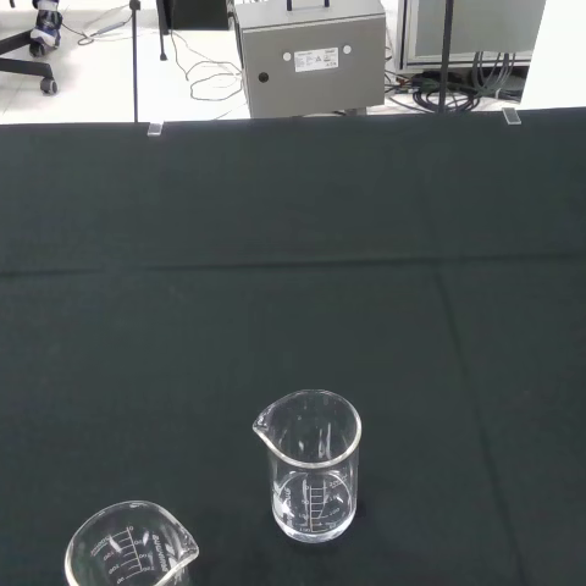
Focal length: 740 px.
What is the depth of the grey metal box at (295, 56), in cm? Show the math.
True size ≈ 40.2 cm
Edge pixels: (242, 61), (383, 50)
Size in the image = √((383 − 242)² + (61 − 50)²) = 141 px
Distance from the camera = focal length × true size ÷ size in the image = 740 × 40.2 ÷ 141 = 211.0 cm
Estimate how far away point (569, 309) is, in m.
0.745
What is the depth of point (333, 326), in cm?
72.7
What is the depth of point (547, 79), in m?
1.692
